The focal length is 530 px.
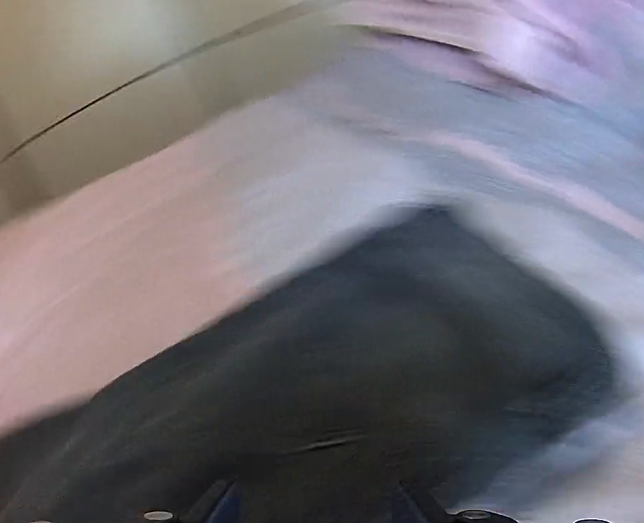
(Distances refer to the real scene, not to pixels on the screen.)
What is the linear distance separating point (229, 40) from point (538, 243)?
181.6cm

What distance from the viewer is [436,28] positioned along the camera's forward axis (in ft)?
2.454

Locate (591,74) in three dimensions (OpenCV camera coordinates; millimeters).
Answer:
(325, -241, 563)

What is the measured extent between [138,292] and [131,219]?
0.327 metres

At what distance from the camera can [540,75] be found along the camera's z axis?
1.858 feet

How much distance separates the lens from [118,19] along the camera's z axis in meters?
1.781

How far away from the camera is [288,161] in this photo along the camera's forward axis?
82.9 cm

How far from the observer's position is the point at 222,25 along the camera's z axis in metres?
1.893

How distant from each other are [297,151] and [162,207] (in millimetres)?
257

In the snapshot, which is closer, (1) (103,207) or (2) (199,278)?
(2) (199,278)

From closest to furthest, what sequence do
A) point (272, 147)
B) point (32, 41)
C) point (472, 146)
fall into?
point (472, 146) → point (272, 147) → point (32, 41)

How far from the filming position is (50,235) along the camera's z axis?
1.110 m

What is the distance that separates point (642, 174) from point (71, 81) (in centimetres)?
196.9

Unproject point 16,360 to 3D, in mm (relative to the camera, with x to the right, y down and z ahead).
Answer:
(-417, 122, 631)

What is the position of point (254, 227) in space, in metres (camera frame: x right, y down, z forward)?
(-0.083, -0.043, 0.662)

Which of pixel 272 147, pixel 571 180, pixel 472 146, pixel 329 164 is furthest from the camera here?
pixel 272 147

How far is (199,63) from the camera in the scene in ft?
6.326

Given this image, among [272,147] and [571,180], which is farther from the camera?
[272,147]

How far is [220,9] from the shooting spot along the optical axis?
1868 millimetres

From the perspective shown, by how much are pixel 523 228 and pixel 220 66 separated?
70.16 inches

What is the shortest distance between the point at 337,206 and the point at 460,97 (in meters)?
0.279

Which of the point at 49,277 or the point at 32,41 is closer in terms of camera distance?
the point at 49,277

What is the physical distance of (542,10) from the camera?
0.551 metres
